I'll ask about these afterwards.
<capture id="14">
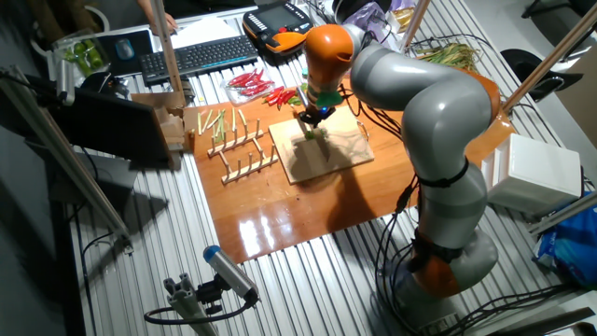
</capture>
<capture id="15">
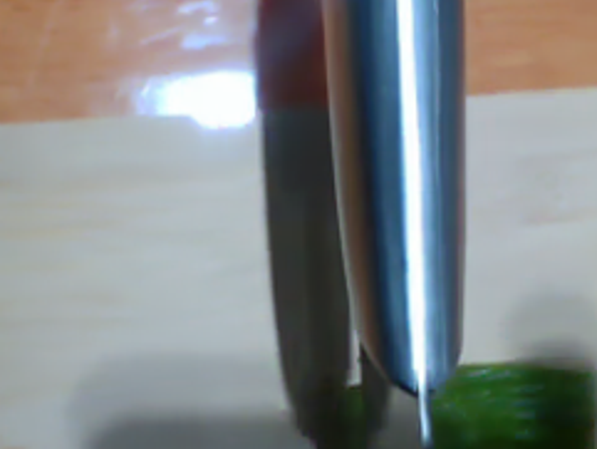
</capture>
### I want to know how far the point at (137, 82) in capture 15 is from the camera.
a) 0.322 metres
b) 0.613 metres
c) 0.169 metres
a

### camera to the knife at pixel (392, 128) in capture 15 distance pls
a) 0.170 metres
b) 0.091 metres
a

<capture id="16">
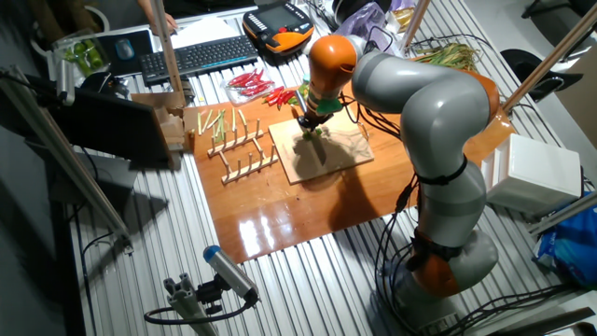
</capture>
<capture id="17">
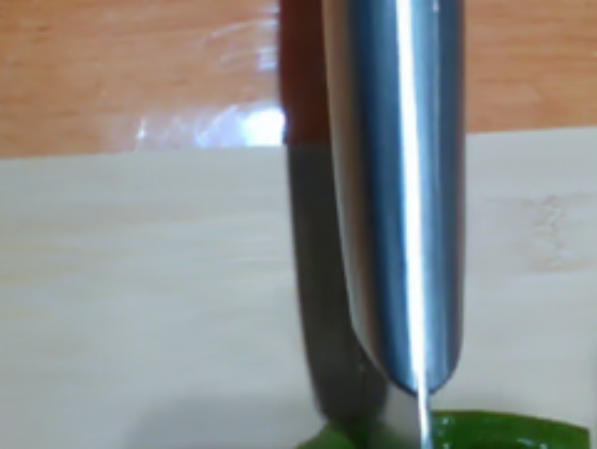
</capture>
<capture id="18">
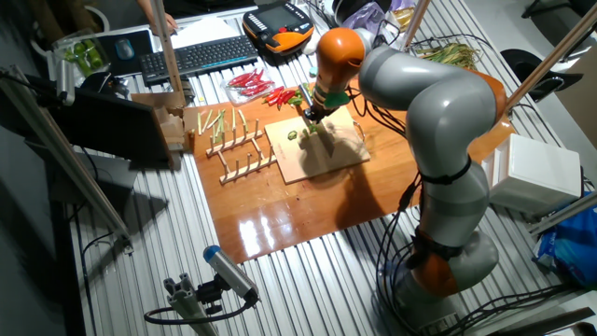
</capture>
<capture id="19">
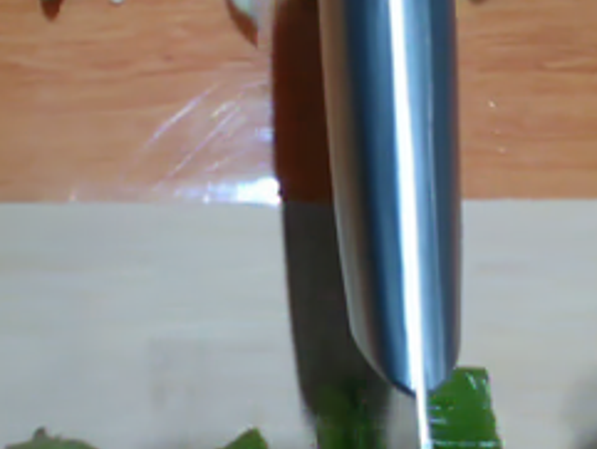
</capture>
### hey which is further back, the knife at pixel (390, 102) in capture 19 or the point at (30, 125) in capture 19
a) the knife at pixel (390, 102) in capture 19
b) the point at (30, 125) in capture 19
b

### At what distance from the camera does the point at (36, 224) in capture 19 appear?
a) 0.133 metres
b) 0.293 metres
b

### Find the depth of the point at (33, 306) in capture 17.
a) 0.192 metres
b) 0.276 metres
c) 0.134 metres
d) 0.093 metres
b

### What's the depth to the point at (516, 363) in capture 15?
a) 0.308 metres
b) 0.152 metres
a

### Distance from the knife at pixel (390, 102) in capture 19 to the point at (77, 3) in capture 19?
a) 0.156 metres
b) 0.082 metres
a

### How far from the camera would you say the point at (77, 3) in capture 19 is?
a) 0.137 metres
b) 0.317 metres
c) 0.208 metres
b

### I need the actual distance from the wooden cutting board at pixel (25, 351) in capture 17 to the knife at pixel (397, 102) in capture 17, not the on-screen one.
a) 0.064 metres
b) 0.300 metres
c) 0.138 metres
c

